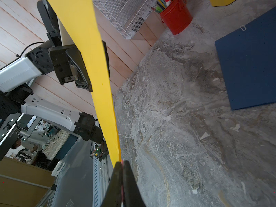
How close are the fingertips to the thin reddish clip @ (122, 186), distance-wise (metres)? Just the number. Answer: 0.025
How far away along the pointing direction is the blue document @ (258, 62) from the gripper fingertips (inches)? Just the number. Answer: 7.3
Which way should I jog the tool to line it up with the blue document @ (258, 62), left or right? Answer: right
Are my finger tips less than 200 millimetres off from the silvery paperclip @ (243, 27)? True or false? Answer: False
